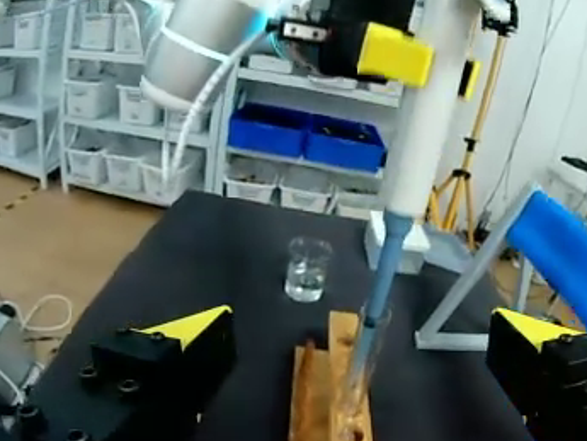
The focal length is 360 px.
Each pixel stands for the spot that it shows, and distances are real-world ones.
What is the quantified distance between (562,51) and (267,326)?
2.845m

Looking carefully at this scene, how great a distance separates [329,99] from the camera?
7.621 feet

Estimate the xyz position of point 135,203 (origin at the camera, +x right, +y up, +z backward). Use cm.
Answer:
(-109.2, 9.4, -229.5)

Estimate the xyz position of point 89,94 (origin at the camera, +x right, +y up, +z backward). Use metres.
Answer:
(-1.312, 0.723, -1.881)

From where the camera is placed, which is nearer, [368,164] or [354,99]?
[368,164]

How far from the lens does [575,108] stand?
6.847ft

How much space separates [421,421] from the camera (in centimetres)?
35.9

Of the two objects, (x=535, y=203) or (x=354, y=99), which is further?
(x=354, y=99)

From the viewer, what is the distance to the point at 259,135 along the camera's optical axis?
1.847 m

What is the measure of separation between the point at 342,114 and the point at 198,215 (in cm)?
183.8

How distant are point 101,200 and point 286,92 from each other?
4.892 ft

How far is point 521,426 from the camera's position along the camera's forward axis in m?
0.333

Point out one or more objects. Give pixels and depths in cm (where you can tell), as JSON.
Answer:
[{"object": "pipette", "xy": [417, 131], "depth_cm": 17.1}, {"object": "beaker", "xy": [307, 271]}]

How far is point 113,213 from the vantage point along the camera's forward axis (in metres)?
2.121

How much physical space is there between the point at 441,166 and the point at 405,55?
2443 mm

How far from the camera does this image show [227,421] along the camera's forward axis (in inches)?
13.56

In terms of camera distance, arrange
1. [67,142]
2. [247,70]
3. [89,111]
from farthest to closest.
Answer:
[67,142], [89,111], [247,70]

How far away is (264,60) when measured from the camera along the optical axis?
1772 millimetres
